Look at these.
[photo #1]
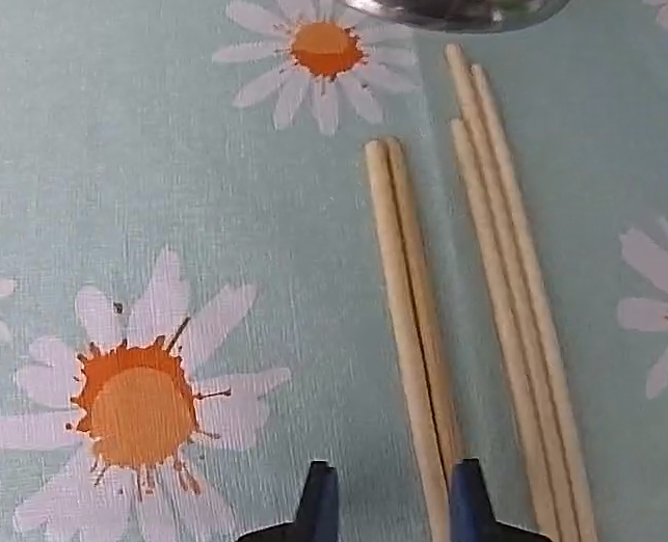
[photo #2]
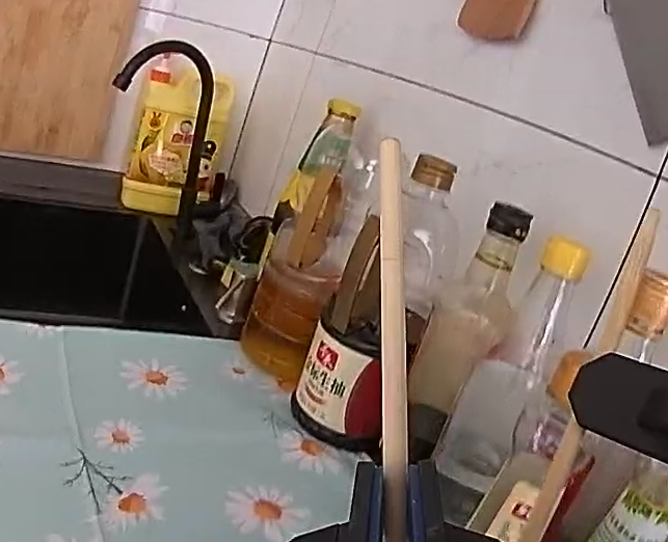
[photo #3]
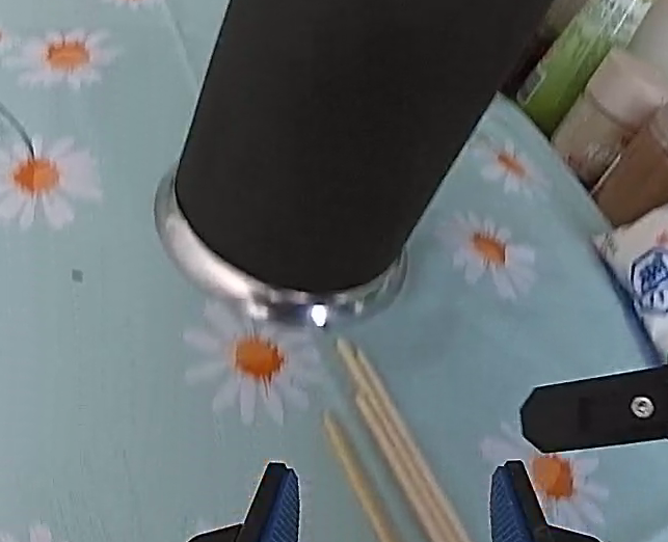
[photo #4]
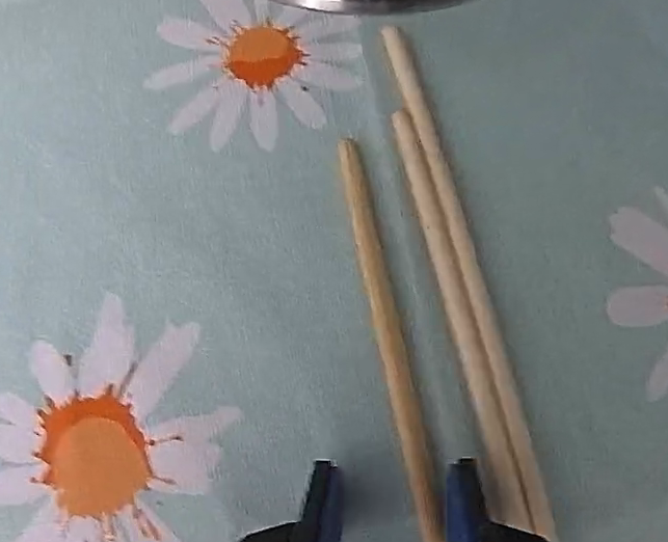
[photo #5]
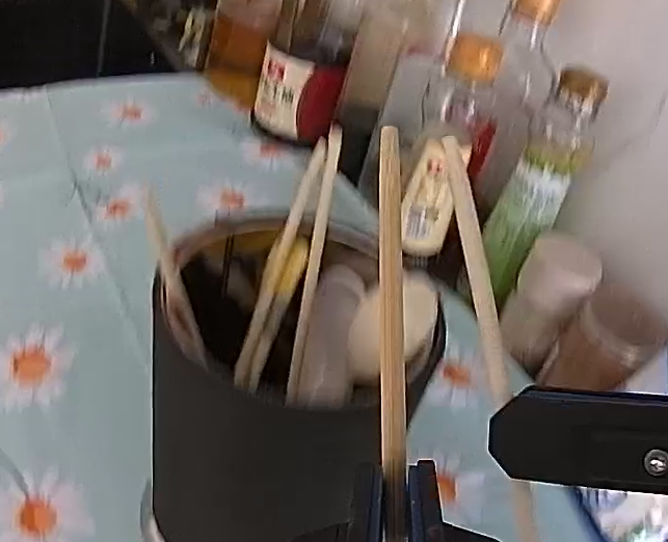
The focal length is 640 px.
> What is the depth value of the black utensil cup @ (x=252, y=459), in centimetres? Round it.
21 centimetres
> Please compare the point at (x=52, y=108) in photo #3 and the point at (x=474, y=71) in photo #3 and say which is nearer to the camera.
the point at (x=474, y=71) in photo #3
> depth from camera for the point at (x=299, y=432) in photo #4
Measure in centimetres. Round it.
13 centimetres
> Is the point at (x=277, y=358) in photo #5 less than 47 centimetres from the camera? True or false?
true
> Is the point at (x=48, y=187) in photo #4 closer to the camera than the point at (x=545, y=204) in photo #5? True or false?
true
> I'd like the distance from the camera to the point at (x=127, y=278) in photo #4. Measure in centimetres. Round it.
14 centimetres
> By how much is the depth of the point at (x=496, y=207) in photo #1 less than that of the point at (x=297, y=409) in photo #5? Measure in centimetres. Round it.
3 centimetres
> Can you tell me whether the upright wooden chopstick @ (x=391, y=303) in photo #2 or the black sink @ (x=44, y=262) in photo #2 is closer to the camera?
the upright wooden chopstick
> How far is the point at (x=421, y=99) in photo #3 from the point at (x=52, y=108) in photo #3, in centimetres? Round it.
20 centimetres
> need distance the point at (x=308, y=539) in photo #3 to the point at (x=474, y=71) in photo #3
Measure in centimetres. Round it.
16 centimetres
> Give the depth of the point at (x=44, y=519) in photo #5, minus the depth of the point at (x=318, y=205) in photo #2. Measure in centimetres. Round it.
-29 centimetres
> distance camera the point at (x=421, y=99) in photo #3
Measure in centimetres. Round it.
20 centimetres
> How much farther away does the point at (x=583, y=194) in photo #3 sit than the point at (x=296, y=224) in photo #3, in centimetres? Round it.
18 centimetres
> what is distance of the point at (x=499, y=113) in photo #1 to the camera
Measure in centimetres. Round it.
17 centimetres
